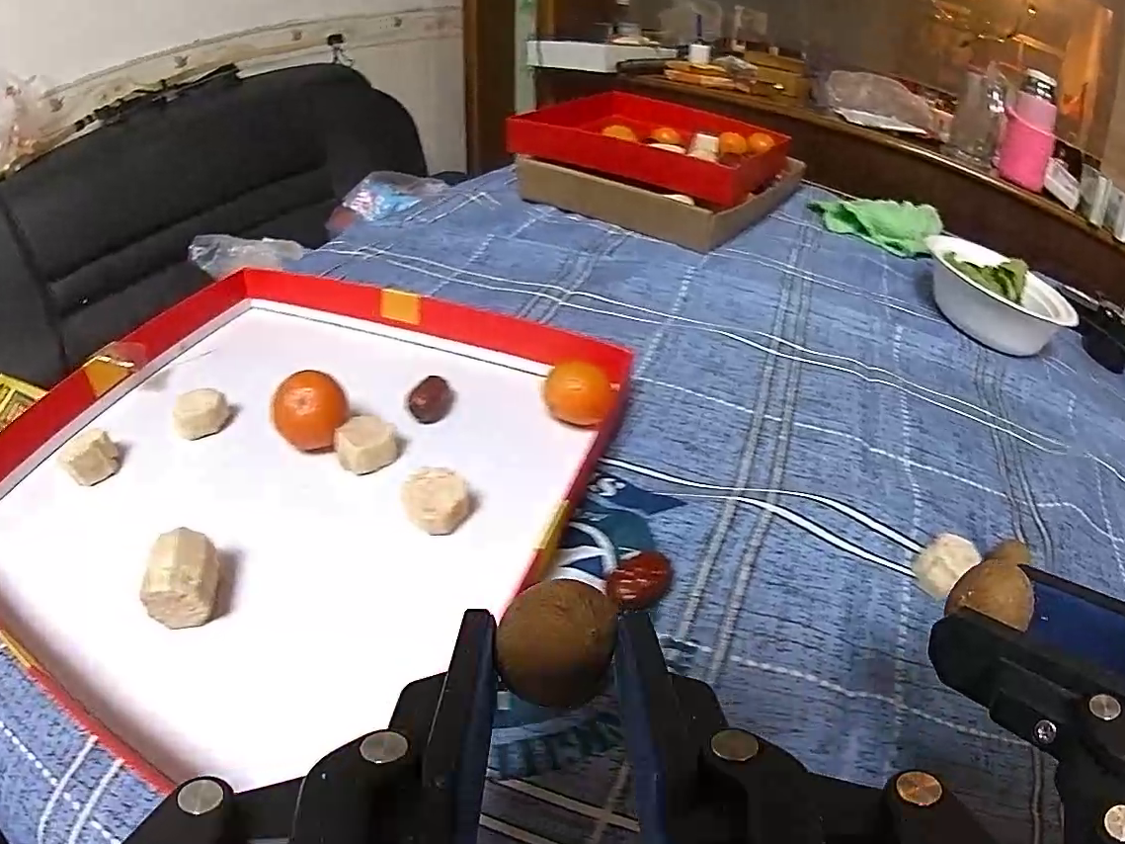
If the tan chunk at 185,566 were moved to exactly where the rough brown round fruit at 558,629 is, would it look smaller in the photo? no
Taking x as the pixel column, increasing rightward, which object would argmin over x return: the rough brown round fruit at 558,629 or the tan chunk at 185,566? the tan chunk
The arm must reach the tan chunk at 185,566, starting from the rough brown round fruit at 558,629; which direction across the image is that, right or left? left
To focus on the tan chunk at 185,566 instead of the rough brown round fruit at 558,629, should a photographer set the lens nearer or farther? farther
